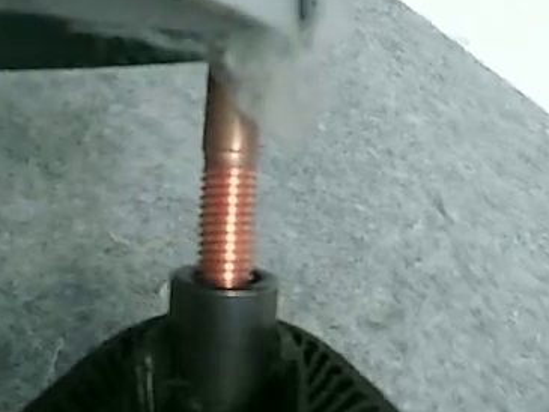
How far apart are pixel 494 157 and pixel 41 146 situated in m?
0.25

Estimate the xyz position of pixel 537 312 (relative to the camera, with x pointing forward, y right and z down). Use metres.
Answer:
(0.308, 0.118, 0.047)

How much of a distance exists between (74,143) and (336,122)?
139mm

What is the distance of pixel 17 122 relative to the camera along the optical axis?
26.1 centimetres

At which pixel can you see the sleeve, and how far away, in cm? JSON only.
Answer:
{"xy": [217, 373], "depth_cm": 11.2}

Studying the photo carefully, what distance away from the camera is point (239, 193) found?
0.11 meters

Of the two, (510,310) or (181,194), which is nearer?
(181,194)

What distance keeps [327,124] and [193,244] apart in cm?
11.9

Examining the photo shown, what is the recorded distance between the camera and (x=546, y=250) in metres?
0.34

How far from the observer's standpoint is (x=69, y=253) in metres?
0.23

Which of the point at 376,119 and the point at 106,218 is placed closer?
the point at 106,218

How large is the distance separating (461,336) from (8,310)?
0.17 meters

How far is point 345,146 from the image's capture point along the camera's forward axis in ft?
1.10

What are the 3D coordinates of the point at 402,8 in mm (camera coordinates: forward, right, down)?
(471, 88, -136)

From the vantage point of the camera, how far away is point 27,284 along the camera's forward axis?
0.22 meters

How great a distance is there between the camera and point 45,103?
275 mm

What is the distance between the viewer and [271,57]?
10.6 centimetres
